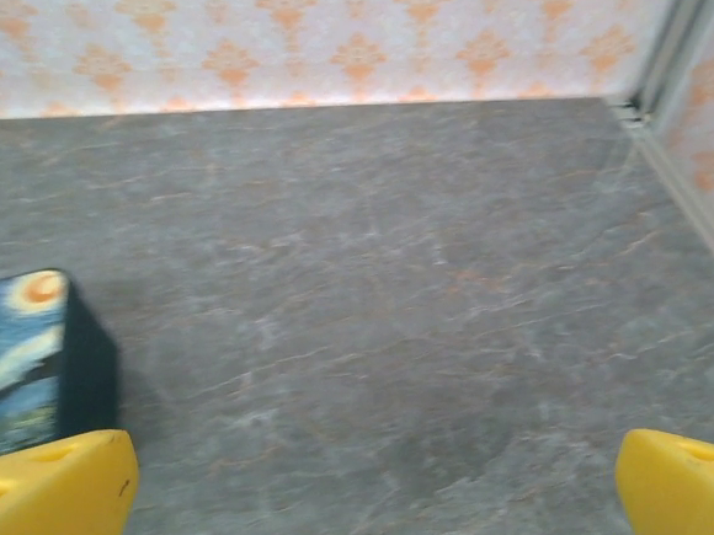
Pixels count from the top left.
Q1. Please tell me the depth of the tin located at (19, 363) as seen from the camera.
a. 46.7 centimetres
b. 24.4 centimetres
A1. b

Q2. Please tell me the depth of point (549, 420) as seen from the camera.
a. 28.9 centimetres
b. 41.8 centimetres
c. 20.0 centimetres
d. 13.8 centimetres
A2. a

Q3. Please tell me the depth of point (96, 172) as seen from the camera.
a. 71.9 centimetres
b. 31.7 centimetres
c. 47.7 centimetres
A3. c

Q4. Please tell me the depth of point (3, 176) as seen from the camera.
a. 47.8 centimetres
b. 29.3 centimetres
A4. a

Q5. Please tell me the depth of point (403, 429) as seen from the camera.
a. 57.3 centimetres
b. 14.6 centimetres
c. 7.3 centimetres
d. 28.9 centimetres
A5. d

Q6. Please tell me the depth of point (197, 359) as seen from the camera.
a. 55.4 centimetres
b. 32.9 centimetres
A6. b

